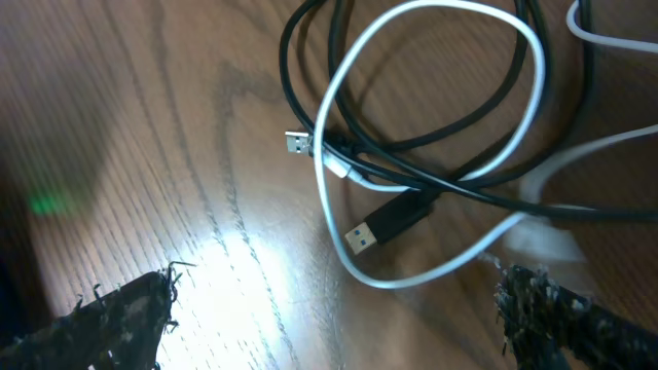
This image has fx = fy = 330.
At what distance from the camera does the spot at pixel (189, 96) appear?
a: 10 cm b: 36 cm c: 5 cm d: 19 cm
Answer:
d
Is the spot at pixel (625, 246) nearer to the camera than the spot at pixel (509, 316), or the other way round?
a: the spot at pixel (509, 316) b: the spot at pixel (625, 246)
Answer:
a
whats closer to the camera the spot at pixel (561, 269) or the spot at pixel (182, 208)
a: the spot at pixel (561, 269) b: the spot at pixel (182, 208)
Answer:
a
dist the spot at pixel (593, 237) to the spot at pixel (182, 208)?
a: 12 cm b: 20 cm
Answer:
b
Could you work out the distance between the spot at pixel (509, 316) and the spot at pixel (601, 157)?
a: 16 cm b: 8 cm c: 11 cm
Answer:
c
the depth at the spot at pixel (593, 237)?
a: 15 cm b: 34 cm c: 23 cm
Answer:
a
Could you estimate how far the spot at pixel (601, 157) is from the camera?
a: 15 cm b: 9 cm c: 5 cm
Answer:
a
